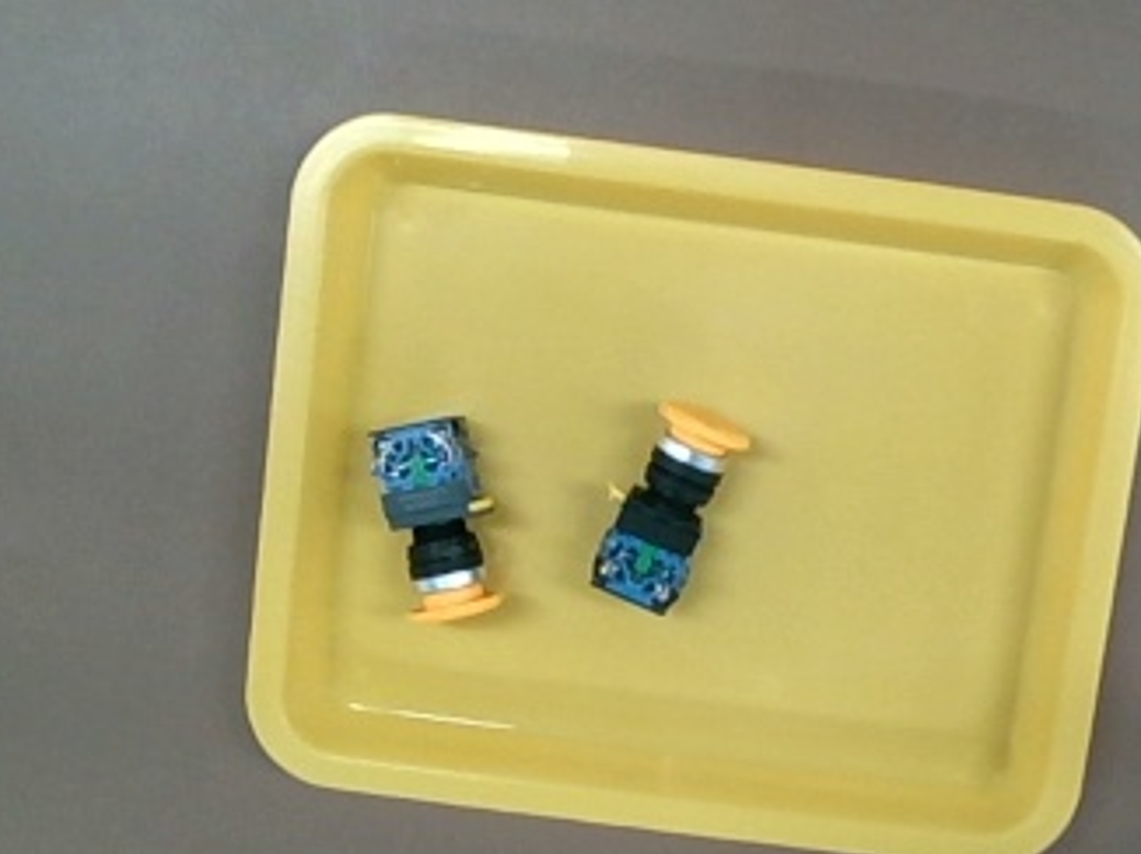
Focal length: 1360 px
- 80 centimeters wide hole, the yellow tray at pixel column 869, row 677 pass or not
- yes
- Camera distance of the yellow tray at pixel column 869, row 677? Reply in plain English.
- The yellow tray at pixel column 869, row 677 is at a depth of 55.9 centimeters.
